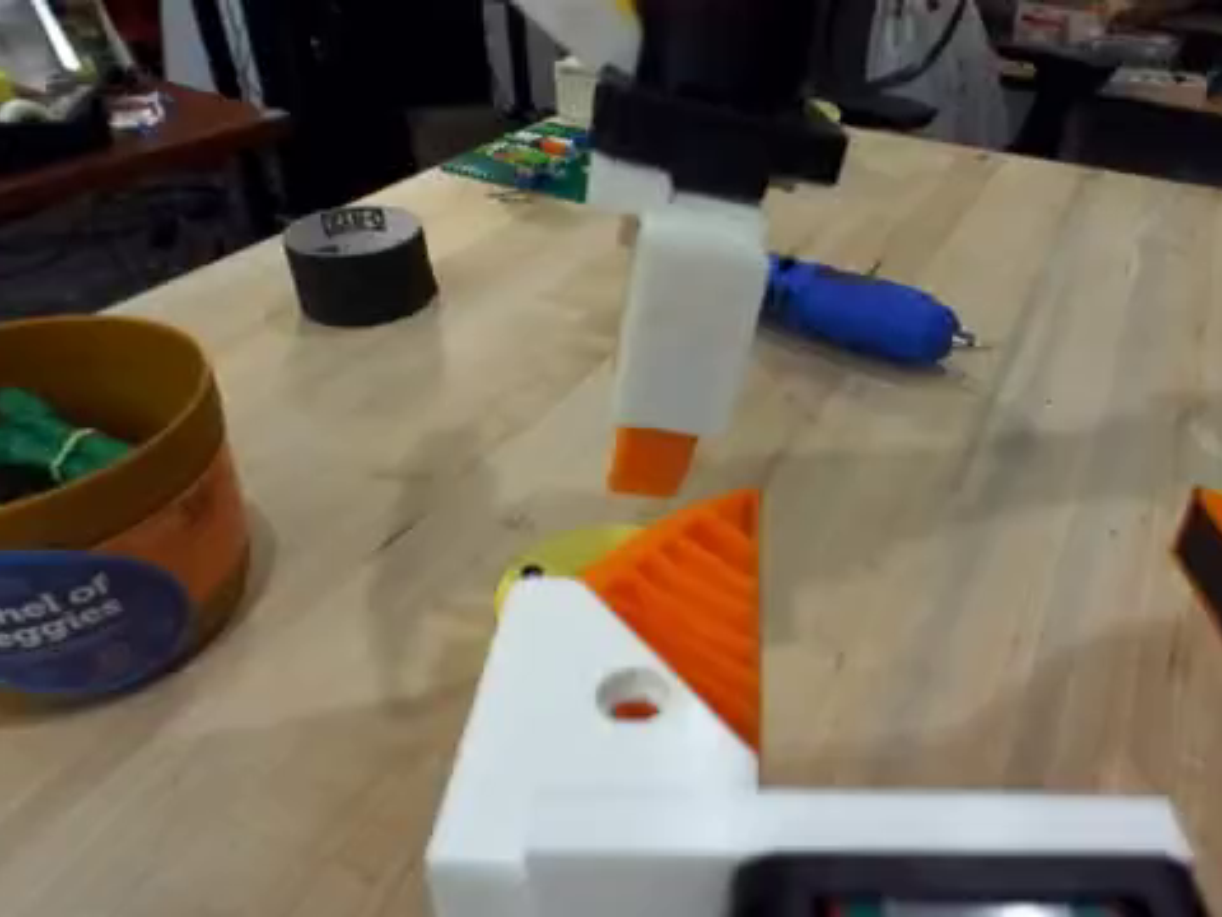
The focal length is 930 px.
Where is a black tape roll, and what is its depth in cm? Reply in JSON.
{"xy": [360, 263], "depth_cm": 57.1}
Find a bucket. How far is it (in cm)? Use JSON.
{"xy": [85, 548], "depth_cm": 30.5}
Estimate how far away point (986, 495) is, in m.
0.47
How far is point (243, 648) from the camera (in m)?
0.37
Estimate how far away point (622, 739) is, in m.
0.12
